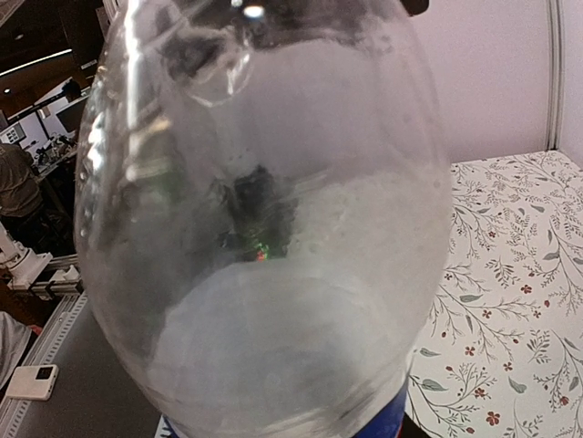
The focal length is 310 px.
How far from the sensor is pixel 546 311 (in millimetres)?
310

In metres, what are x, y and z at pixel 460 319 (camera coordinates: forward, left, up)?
(0.355, -0.222, -0.135)

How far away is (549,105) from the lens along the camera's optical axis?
580 millimetres

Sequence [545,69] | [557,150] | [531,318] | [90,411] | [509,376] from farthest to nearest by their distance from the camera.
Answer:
[557,150], [545,69], [90,411], [531,318], [509,376]

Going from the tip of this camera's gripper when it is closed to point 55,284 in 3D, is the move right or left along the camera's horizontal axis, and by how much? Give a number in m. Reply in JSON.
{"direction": "left", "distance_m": 0.643}

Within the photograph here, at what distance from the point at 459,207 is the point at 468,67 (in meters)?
0.34

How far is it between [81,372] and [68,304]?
254 mm

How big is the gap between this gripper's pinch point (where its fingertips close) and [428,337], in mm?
326

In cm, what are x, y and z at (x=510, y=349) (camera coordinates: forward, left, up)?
(29.3, -26.8, -16.3)

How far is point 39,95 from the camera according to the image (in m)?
3.24

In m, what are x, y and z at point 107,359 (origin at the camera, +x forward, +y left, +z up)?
(0.443, 0.328, -0.252)

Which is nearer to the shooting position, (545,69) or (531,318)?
(531,318)

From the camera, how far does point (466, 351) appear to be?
0.32 m

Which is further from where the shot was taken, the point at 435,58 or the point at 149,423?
the point at 435,58

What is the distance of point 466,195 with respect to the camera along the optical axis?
1.829 feet

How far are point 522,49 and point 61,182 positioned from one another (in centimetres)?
410.7

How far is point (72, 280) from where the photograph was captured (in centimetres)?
64.9

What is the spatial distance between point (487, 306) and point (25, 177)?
278.8 cm

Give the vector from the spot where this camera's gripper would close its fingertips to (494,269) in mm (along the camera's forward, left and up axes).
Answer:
(306, -304, -27)

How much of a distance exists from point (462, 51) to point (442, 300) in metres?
0.55

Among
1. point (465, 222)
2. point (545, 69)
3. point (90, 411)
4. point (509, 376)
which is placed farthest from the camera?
point (545, 69)

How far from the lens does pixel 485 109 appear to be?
0.63 m

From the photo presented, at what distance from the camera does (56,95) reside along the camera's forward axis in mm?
2896

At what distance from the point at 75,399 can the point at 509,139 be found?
1107 mm

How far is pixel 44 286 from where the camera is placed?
0.66m

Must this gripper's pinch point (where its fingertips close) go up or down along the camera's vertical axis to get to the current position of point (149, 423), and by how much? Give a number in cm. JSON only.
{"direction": "down", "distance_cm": 23.2}

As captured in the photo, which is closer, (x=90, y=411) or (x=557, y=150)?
(x=90, y=411)
